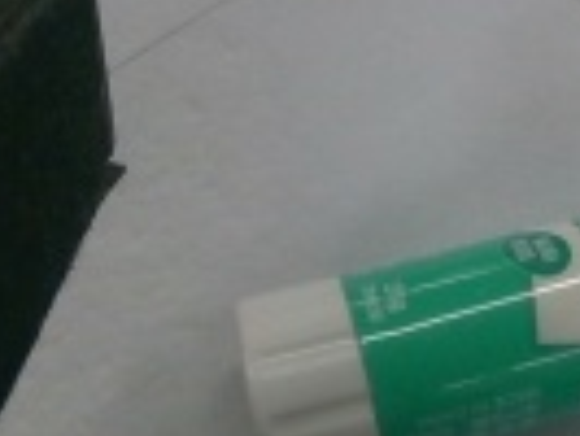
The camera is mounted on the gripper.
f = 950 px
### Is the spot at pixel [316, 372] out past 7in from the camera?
no

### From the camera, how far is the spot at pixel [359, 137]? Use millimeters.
It's about 156mm away.

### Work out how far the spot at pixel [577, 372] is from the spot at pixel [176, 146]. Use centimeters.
I'd say 7.4cm.

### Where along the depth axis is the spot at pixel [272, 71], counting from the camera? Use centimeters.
Estimated at 16.1cm.

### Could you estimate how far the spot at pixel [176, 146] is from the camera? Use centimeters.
The camera is 15.8cm from the spot at pixel [176, 146].

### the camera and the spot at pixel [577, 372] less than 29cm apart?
yes

